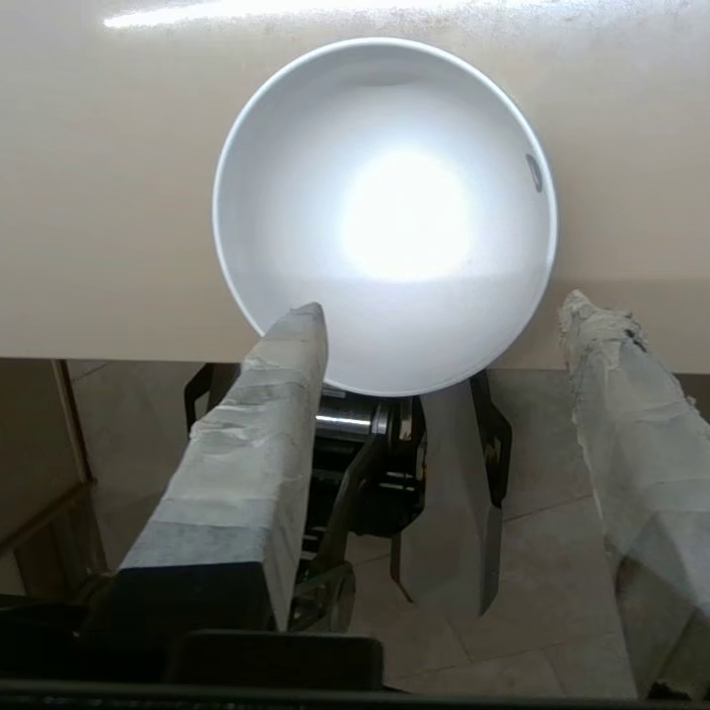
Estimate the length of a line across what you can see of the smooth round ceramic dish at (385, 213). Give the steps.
True size ≈ 11.7 cm
Edges: (243, 108), (529, 319)
Size in pixels = √((529 − 243)² + (319 − 108)²) = 355 px
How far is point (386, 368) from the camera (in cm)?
23.3
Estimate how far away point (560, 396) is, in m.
1.17
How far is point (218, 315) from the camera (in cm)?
30.8
